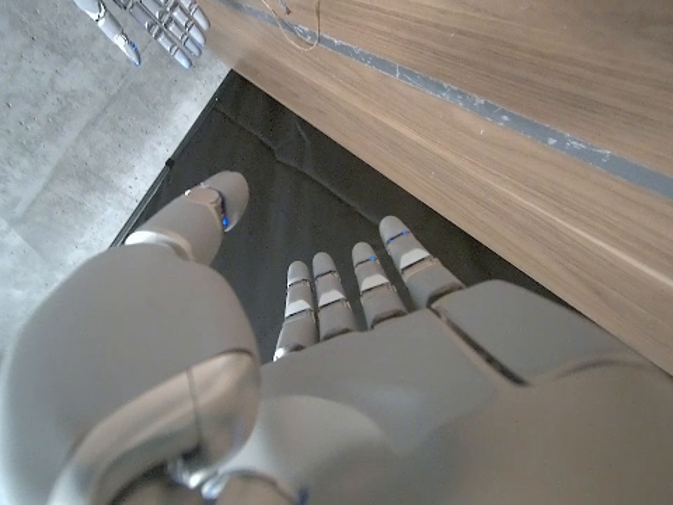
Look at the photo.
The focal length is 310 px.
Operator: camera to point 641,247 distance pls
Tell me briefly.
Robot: The distance between the lens and point 641,247 is 28.2 cm.
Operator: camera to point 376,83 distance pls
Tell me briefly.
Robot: The distance between the lens and point 376,83 is 38.1 cm.
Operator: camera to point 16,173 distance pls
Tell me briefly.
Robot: The distance between the lens and point 16,173 is 74.8 cm.
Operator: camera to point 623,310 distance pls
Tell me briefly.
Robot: The distance between the lens and point 623,310 is 37.3 cm.
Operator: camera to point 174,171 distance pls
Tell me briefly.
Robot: The distance between the lens and point 174,171 is 91.1 cm.
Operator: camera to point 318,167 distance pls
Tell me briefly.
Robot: The distance between the lens and point 318,167 is 66.8 cm.
